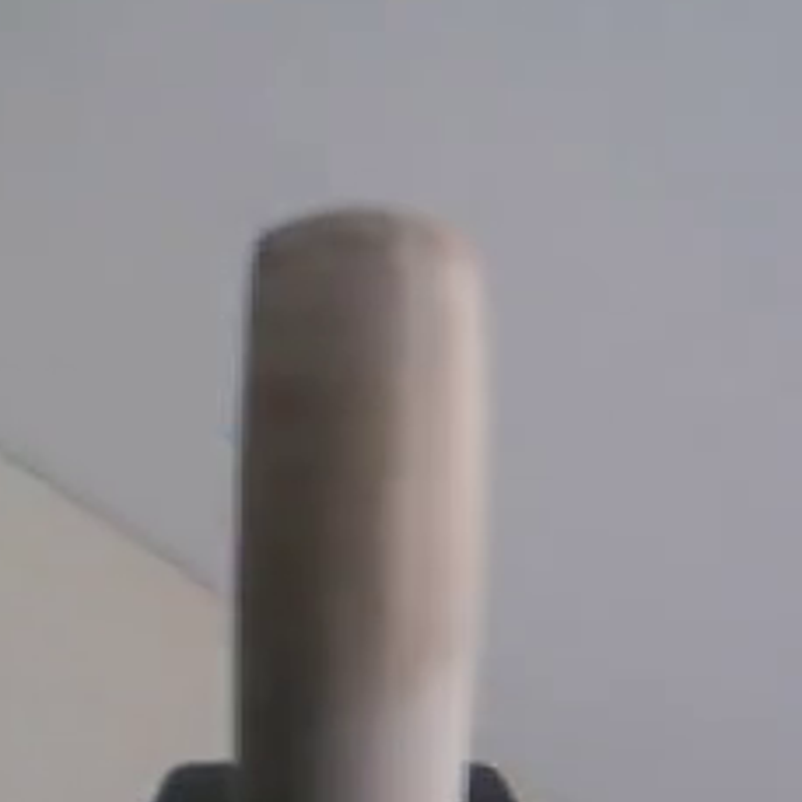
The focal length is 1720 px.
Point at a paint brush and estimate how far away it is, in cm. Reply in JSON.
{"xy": [362, 520], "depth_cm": 7.4}
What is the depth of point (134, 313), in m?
0.563
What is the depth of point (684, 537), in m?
0.563
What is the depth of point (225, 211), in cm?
54.0
